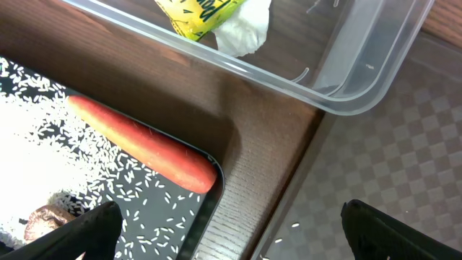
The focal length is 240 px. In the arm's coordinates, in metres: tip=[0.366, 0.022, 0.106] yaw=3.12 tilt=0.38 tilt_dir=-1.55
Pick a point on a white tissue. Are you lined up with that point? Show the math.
White tissue: at (241, 32)
Going straight down, the gripper lands at: (234, 158)
Offset right in the picture ≈ 0.006 m
Offset up in the picture ≈ 0.102 m
Picture right, in the arm's axes = (cos(yaw), sin(yaw)) = (cos(3.12), sin(3.12)) = (-1.000, 0.022)
Picture up, in the arm's axes = (-sin(yaw), cos(yaw)) = (-0.022, -1.000)
Move = offset right * picture right + offset up * picture up = 0.006 * (-1.000, 0.022) + 0.102 * (-0.022, -1.000) = (-0.008, -0.102) m
Target = tip + move = (0.366, 0.022) + (-0.008, -0.102) = (0.358, -0.080) m
Length of the move = sqrt((-0.008)^2 + (-0.102)^2) = 0.102 m
Lined up (within 0.02 m)? 0.102 >= 0.02, so no
